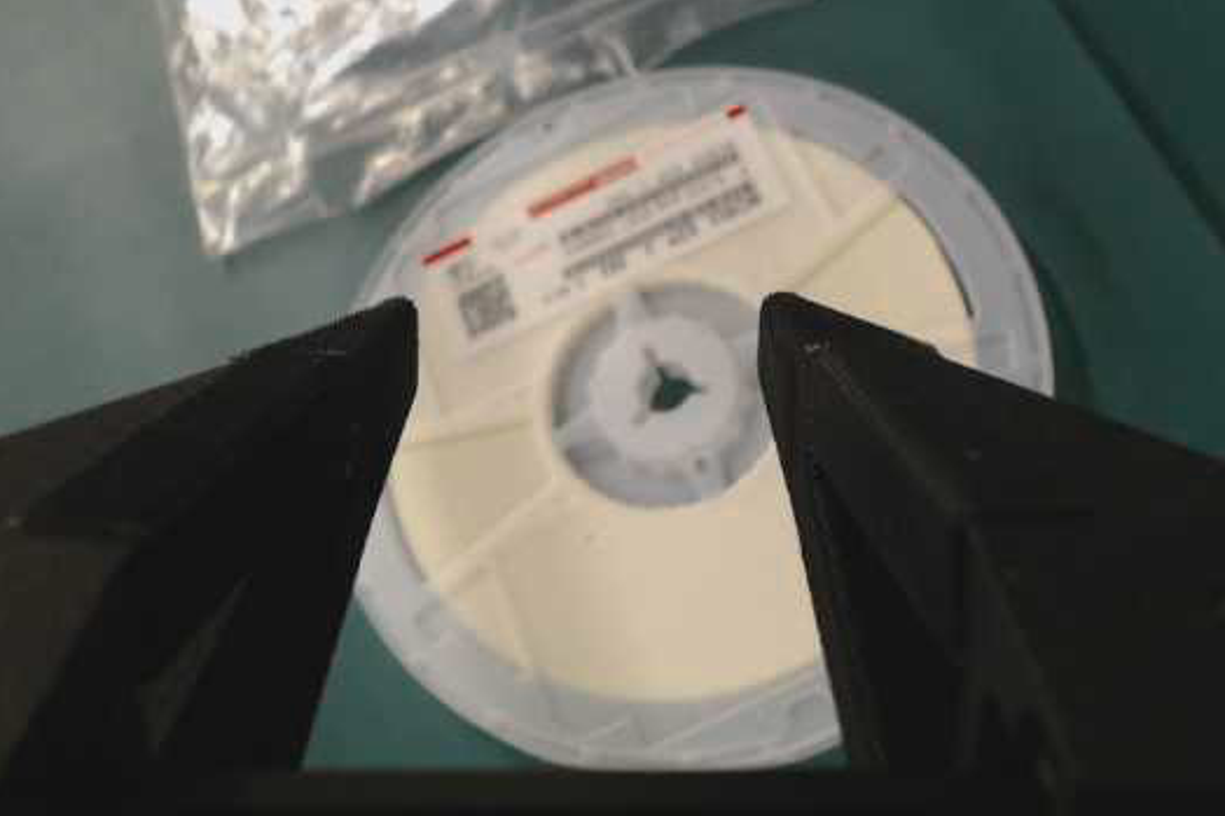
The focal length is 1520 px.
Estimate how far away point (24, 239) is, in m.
0.444
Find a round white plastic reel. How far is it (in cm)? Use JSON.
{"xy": [580, 569], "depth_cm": 34.8}
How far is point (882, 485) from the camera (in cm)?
10.4
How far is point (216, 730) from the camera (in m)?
0.118
